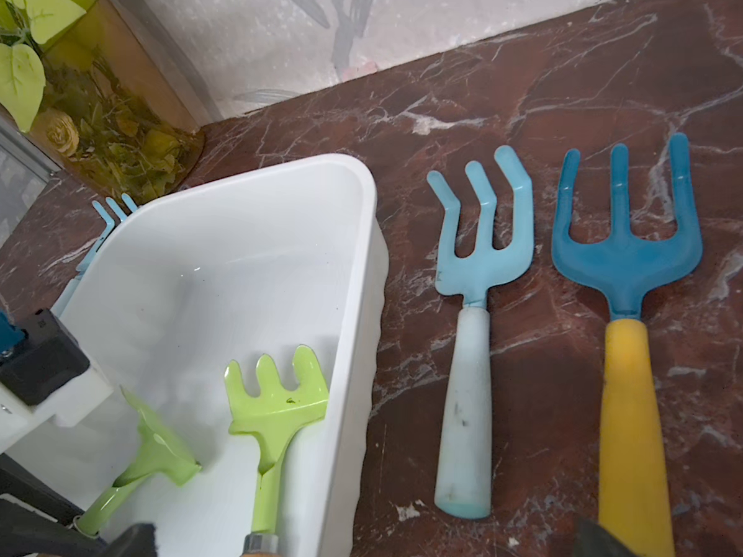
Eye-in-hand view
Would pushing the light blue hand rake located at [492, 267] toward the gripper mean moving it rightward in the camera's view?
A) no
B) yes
A)

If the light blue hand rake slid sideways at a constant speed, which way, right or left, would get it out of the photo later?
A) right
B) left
B)

